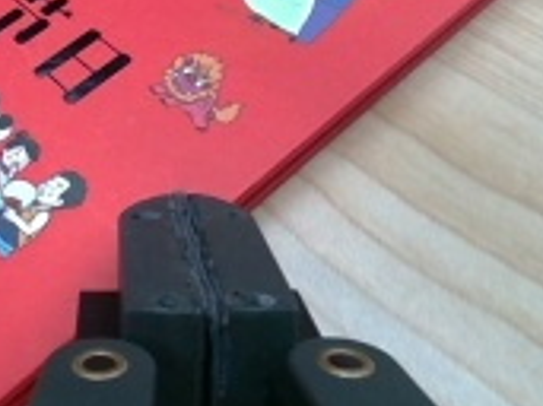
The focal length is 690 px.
Question: How far does the camera sit from the surface at [131, 388]?
Answer: Around 64 millimetres.

Question: Now determine: the surface at [538, 84] or the surface at [249, 220], which is farther from the camera?
Answer: The surface at [538, 84] is the farther one.

Question: Guess how far the surface at [39, 248] is from the lens.
Answer: 105 millimetres.

Question: how far is the surface at [541, 239] from the surface at [39, 248] in real life
Answer: It's about 83 millimetres.

Question: what's the real distance the surface at [538, 84] to the surface at [131, 388]
Answer: Looks like 108 millimetres.

Question: Would the surface at [160, 39] be more than 90 millimetres from the camera in this shot? Yes or no?
Answer: yes

Question: Estimate depth: the surface at [512, 137].
Answer: It's 136 millimetres away.

Question: What's the camera depth reading for the surface at [541, 239]?
Answer: About 126 millimetres from the camera.

